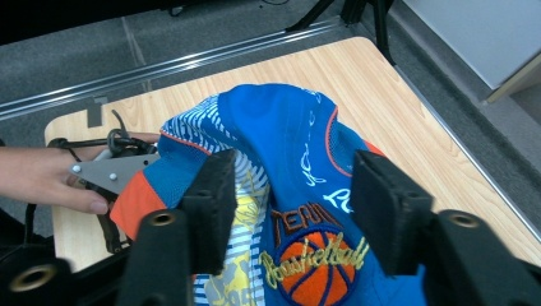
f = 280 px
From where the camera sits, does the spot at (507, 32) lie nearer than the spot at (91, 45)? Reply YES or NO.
YES.
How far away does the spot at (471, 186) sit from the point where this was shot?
41.9 cm.
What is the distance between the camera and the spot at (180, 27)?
142.4 cm.
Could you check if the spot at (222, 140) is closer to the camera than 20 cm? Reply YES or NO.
YES.
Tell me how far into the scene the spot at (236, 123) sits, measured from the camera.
12.7 cm.
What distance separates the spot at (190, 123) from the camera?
15.2 cm.
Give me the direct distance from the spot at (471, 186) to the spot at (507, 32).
111.1 cm.
